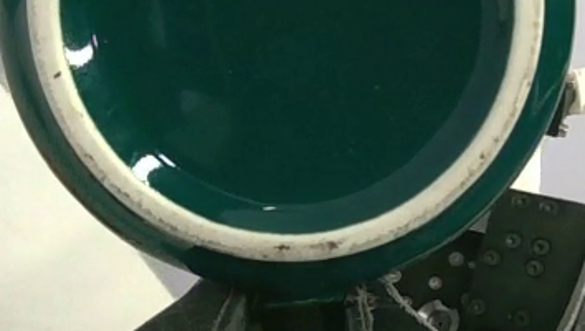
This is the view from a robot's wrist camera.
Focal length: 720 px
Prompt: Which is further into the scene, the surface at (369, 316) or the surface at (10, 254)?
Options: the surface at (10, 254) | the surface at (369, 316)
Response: the surface at (10, 254)

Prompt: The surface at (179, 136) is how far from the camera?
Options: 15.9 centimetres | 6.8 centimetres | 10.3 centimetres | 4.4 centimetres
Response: 10.3 centimetres

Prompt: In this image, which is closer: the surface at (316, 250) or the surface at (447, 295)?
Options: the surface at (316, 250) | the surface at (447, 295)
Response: the surface at (316, 250)

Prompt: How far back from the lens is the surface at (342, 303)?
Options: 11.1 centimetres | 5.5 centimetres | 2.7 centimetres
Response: 11.1 centimetres

